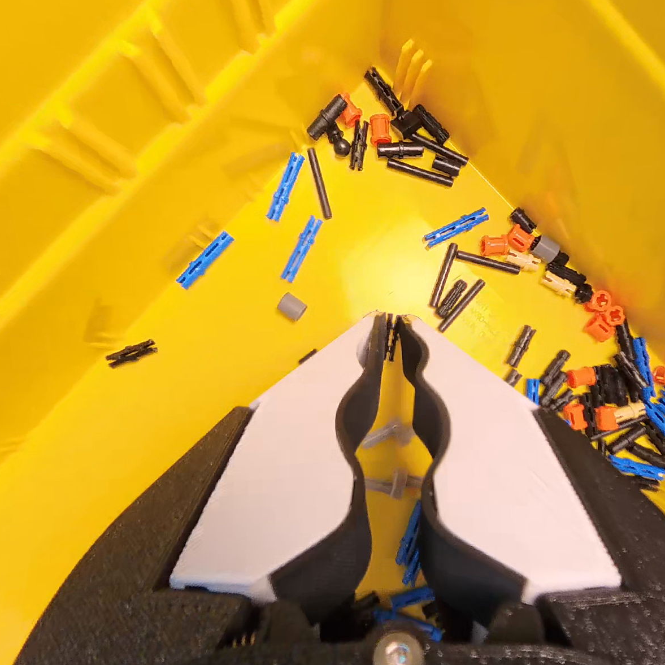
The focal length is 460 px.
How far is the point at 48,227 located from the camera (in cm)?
11.2

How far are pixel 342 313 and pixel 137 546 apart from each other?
0.11 m

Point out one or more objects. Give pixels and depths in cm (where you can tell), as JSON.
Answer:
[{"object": "yellow bin", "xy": [91, 120], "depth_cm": 9.9}, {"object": "small black pin", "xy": [391, 336]}]

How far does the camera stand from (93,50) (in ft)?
0.30

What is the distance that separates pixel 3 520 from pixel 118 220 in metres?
0.12

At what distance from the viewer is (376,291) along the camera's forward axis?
164 millimetres

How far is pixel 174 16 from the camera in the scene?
9.6 cm

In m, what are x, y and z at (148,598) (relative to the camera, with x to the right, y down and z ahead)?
(-0.024, 0.036, 0.063)

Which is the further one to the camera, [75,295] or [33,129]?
[75,295]

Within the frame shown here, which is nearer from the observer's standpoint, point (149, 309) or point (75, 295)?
point (75, 295)

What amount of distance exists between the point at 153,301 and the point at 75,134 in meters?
0.07

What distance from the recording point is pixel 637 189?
0.367ft

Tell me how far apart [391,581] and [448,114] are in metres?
0.17

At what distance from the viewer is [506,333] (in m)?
0.16

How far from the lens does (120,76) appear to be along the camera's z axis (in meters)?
0.10

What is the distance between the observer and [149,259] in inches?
5.75

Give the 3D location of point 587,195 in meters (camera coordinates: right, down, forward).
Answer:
(0.076, -0.040, 0.128)
